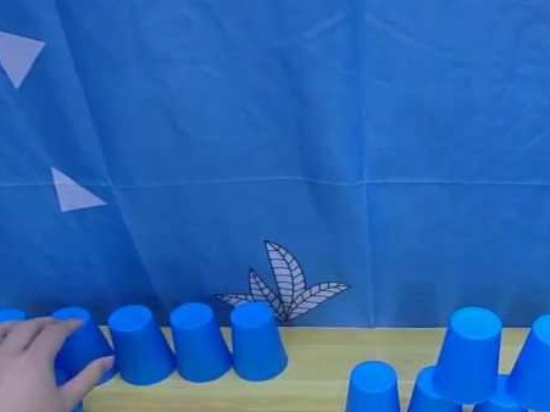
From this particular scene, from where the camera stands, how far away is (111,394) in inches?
25.61

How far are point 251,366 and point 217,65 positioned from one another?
13.22 inches

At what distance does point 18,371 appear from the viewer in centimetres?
47.3

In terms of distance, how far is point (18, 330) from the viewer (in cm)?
52.1

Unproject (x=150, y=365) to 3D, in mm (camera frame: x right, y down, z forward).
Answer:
(-132, 189, 646)

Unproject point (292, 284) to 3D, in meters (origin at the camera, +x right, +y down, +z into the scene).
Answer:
(0.019, 0.100, 0.682)

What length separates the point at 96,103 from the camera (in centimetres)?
58.0

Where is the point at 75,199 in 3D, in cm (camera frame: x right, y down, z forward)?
(-19.5, -0.3, 65.2)

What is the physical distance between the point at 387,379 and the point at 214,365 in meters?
0.210

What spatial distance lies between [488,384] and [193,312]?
31.1cm

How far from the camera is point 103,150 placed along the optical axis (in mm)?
607

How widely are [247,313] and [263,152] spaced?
182mm

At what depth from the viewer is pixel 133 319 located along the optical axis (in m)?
0.637

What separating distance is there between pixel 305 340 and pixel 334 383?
0.087 m

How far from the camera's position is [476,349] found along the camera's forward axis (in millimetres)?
458

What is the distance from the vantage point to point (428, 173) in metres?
0.576

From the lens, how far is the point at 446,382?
49.6cm
